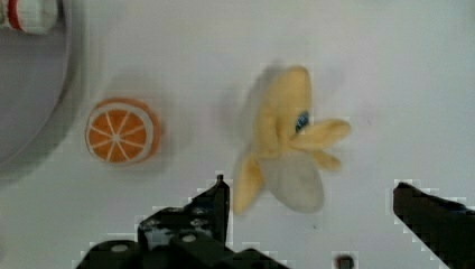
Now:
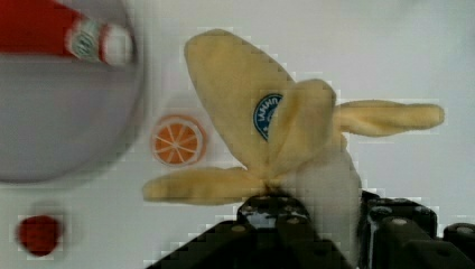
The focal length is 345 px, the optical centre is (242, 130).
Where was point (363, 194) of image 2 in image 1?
on the gripper
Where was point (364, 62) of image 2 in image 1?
[425, 64]
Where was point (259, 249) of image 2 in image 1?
on the gripper
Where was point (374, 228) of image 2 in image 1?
on the gripper
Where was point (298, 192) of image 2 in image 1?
moved
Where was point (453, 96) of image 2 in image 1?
out of view
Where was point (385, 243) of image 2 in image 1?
on the gripper
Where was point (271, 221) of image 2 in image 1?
on the gripper
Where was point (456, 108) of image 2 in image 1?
out of view
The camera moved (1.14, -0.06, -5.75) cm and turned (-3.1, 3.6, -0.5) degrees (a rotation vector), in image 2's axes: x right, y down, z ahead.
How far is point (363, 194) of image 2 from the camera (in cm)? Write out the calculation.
Match in image 1: it moves with the camera, so can't triangulate
Depth ≈ 14.5 cm
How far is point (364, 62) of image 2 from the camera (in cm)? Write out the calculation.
Match in image 1: (425, 64)
Lens distortion: small
Corrected for the turn = (425, 64) rotated by (3.1, -3.6, 0.5) degrees = (401, 48)
Parallax in x = 401 - 364 = 37 px
Pixels from centre = 401 - 242 = 159 px
Depth = (focal length · move right - pixels from centre · move ahead) / parallax = (345 · 1.14 - 159 · (-5.75)) / 37 = (393.3 - (-914.25)) / 37 = 1307.55 / 37 = 35.3 cm
